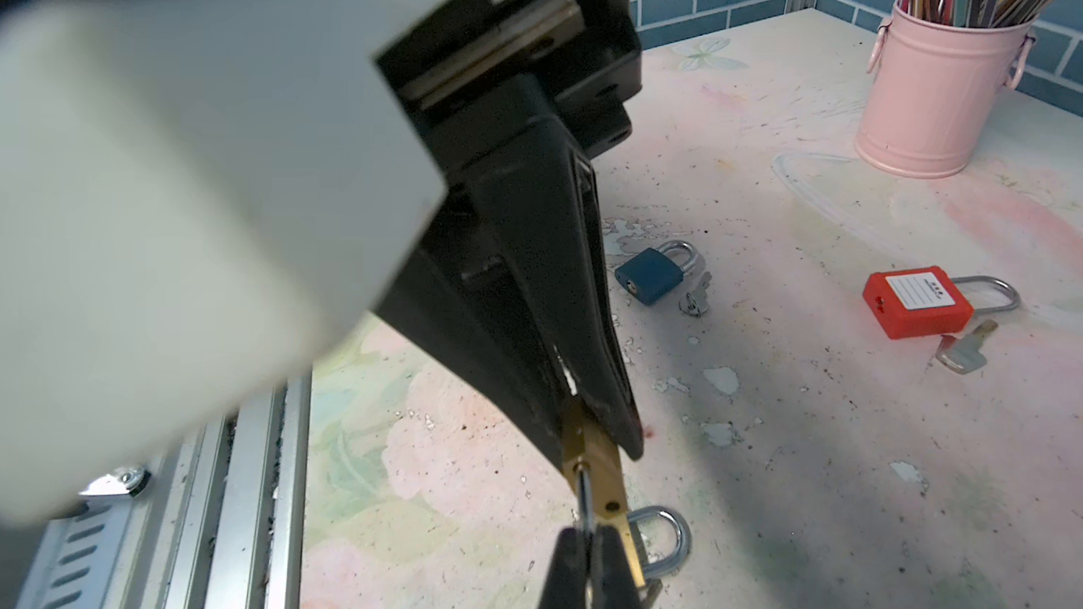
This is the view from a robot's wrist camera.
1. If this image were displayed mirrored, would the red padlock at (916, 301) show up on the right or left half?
Left
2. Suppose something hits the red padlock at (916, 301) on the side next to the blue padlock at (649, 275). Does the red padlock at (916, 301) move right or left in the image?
Right
